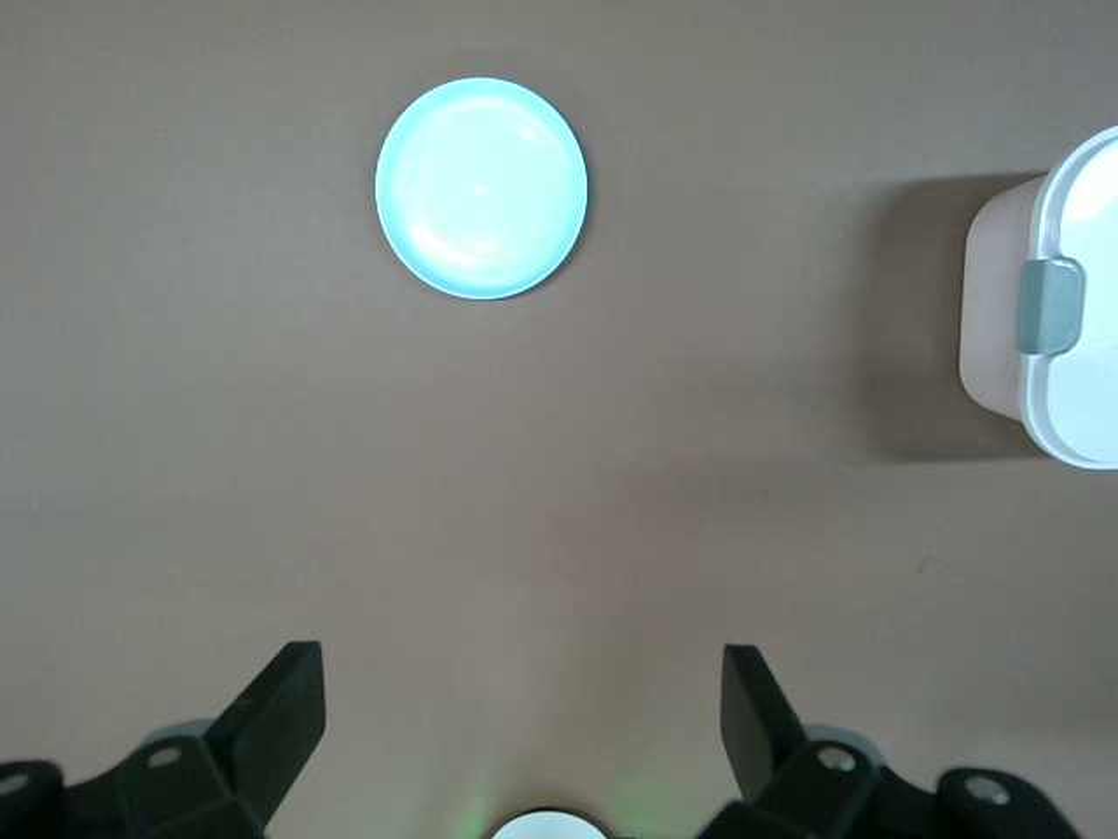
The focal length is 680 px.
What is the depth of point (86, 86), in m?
0.598
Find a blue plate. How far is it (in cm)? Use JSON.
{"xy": [484, 186], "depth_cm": 60.0}
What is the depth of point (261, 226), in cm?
61.6
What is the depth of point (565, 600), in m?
0.674
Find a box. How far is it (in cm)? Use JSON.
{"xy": [1069, 322], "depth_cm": 46.3}
